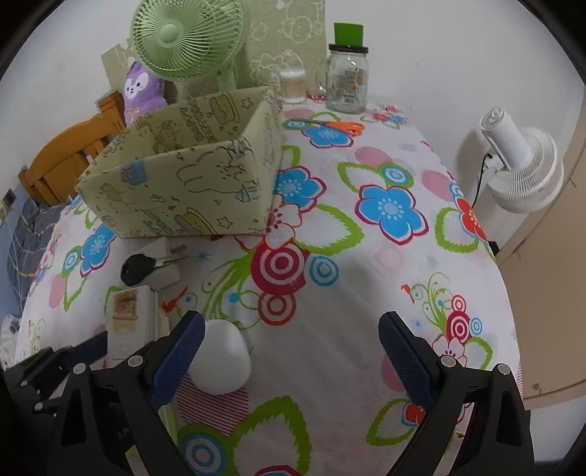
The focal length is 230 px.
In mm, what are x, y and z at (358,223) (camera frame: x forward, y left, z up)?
(209, -64, 26)

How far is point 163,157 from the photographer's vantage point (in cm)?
13.1

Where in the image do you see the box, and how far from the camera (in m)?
(183,183), 0.150 m

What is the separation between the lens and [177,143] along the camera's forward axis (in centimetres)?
26.4

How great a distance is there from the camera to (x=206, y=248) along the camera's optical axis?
20.6cm

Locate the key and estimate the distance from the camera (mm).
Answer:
[137,269], 162 mm

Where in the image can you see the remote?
[128,319]

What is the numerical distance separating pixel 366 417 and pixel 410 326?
77mm

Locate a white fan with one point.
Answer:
[520, 165]

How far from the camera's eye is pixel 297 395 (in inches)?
5.18

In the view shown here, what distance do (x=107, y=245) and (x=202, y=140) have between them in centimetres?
19.1

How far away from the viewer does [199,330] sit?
10.4 centimetres

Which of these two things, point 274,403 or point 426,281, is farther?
point 426,281

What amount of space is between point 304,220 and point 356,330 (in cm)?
11.3

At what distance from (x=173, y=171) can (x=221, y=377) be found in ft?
0.481

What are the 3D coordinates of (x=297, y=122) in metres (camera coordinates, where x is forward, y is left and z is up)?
(0.345, -0.010, 0.221)

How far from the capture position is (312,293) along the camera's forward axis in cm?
17.4

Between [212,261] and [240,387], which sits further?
[212,261]

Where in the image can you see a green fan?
[187, 37]

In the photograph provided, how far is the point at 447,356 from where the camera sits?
0.066 meters

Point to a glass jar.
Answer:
(346, 81)

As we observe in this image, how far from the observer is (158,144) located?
0.858 ft

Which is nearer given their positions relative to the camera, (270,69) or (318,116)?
(318,116)
